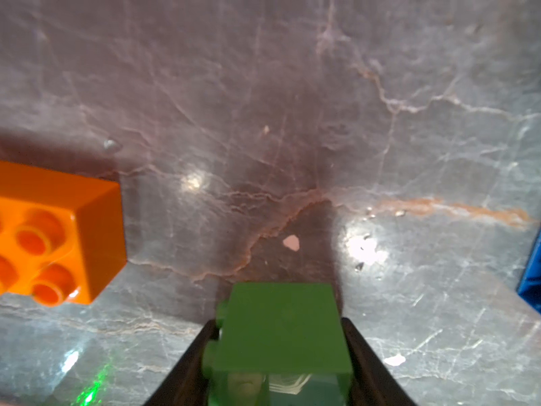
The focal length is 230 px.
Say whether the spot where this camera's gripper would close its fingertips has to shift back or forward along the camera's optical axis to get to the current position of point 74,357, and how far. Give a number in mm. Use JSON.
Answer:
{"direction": "forward", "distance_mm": 21}

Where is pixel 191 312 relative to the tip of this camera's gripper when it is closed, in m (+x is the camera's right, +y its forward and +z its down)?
(-0.036, 0.005, -0.006)

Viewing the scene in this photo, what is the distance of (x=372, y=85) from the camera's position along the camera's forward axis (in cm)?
6.2

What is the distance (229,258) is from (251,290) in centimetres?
1.4

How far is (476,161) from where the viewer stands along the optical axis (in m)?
0.068

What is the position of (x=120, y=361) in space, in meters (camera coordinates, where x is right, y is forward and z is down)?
(-0.073, 0.115, 0.073)

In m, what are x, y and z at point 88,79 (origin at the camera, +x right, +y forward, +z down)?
(-0.050, 0.065, -0.032)

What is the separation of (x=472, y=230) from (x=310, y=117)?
0.226ft

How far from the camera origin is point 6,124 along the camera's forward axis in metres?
0.071

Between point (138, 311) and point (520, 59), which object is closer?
point (520, 59)

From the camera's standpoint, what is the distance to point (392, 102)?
0.063m

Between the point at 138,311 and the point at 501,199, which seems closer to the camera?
the point at 501,199

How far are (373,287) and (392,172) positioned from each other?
0.146ft

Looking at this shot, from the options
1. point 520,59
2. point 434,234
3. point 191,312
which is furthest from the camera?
point 191,312

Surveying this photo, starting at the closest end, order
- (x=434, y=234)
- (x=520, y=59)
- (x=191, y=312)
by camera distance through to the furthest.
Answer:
(x=520, y=59)
(x=434, y=234)
(x=191, y=312)

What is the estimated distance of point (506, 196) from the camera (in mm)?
72

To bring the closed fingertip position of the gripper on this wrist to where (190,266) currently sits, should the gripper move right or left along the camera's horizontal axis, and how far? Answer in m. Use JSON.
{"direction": "left", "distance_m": 0.034}

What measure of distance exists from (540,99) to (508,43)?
19 mm

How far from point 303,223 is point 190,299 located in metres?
0.057

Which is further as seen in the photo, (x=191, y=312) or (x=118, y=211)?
(x=191, y=312)

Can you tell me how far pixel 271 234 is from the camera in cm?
8.2

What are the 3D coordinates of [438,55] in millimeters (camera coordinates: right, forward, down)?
(44, 58, -36)

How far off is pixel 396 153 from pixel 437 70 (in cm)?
2.2

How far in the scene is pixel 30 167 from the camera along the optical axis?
0.246ft

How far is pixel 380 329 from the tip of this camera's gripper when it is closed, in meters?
0.046

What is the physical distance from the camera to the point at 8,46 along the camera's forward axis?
0.063m

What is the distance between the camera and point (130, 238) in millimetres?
86
